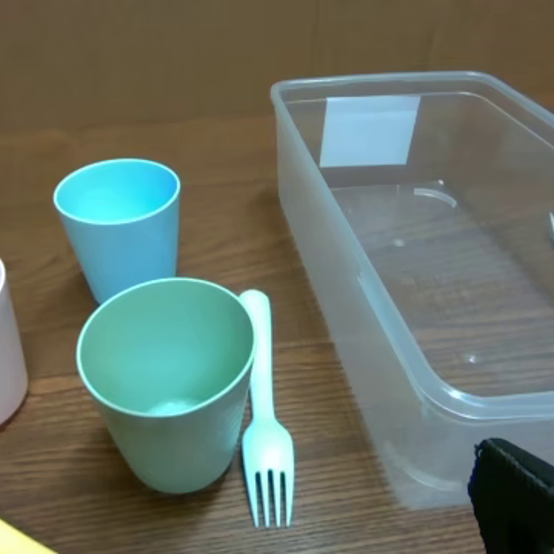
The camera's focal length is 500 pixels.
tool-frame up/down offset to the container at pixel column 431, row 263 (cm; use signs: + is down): 8.5
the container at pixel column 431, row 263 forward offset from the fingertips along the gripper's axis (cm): 27.5
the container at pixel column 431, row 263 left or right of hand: right
